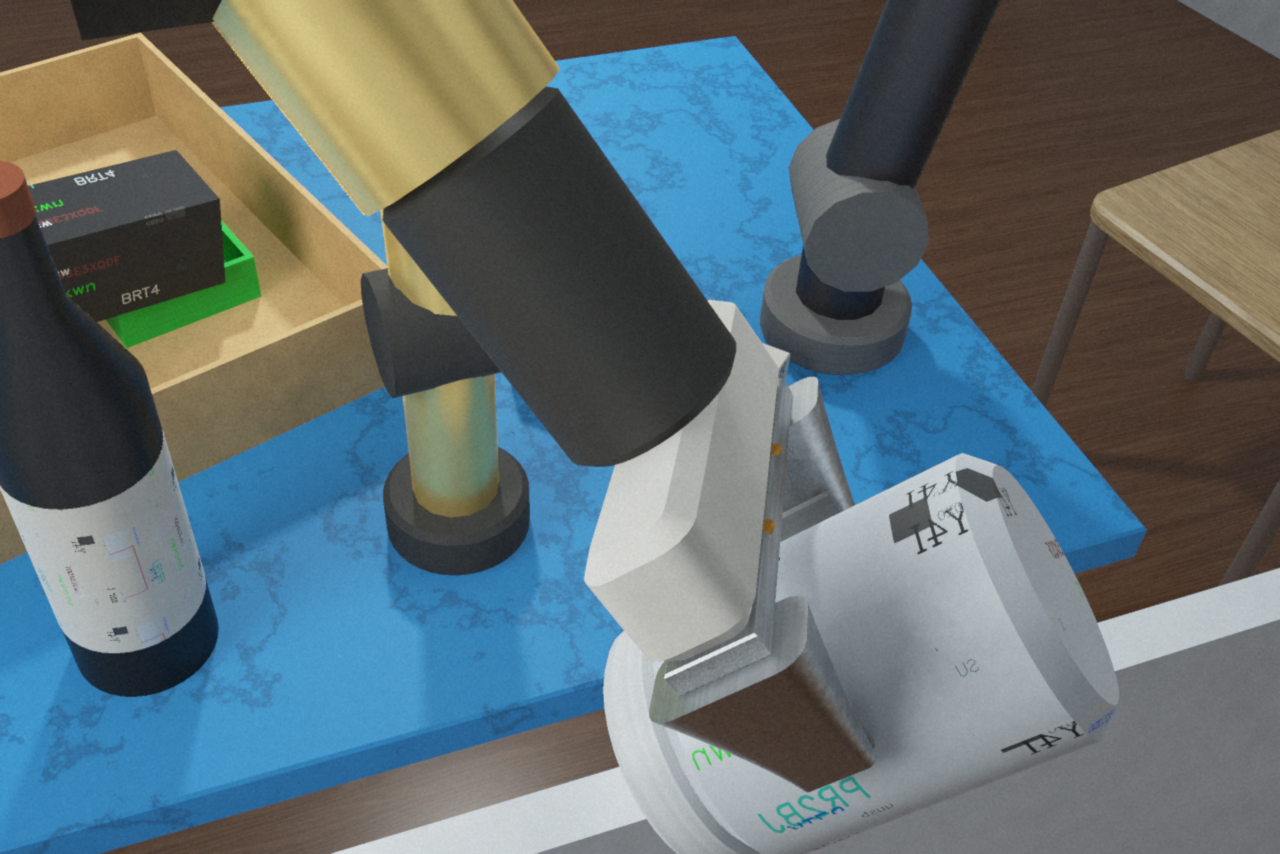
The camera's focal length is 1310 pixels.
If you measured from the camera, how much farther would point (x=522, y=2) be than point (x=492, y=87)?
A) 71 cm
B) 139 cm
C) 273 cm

C)

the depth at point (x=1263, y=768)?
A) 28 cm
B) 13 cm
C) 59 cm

C)

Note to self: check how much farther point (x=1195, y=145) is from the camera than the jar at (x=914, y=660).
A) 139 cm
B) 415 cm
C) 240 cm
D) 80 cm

C)

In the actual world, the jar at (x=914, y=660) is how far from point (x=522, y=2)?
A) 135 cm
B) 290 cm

B)

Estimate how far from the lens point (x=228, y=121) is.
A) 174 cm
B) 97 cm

B)

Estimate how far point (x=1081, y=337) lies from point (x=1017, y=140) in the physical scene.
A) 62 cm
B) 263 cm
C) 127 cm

A)

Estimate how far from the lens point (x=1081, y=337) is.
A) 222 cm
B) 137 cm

A)

